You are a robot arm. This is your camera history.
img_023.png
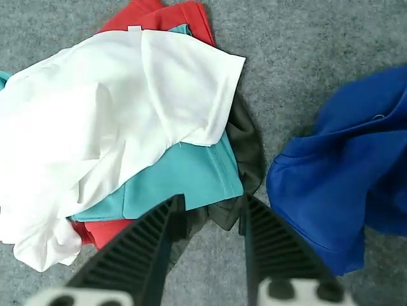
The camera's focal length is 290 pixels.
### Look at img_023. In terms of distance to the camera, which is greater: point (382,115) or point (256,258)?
Point (382,115).

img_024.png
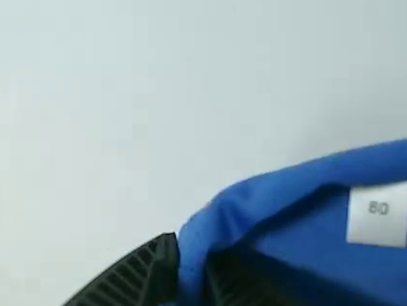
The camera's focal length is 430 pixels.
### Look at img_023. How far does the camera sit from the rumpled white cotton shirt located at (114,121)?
8.4 inches.

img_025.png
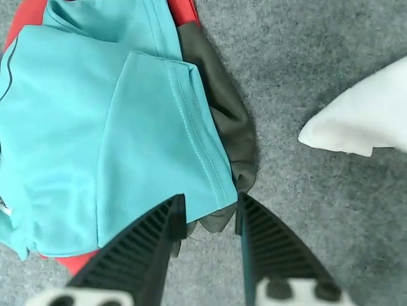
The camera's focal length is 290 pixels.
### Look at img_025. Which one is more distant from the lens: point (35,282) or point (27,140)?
Point (35,282).

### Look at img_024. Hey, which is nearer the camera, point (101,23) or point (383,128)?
Point (101,23).

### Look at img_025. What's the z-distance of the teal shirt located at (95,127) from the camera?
7.1 inches.

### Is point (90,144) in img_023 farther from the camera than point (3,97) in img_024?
Nope.

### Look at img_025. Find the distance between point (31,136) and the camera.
7.4 inches.

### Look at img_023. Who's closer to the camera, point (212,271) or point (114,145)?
Point (114,145).

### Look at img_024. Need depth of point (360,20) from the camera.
16.6 inches.

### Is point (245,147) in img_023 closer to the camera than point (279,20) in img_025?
Nope.

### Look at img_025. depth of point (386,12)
8.8 inches.

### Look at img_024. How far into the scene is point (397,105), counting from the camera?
18.1 inches.

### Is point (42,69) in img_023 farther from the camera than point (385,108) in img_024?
Nope.

